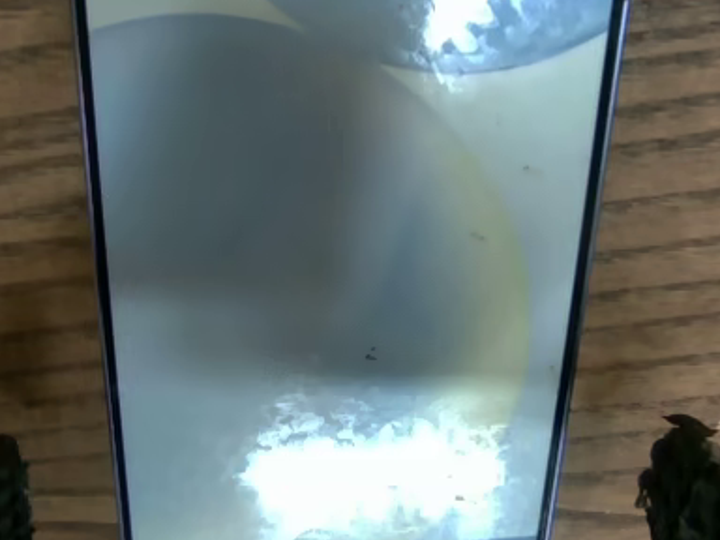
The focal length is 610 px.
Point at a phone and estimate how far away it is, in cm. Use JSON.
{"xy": [349, 72], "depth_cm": 8.4}
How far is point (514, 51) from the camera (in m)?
0.08
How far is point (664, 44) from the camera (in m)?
0.09
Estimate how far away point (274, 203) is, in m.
0.09
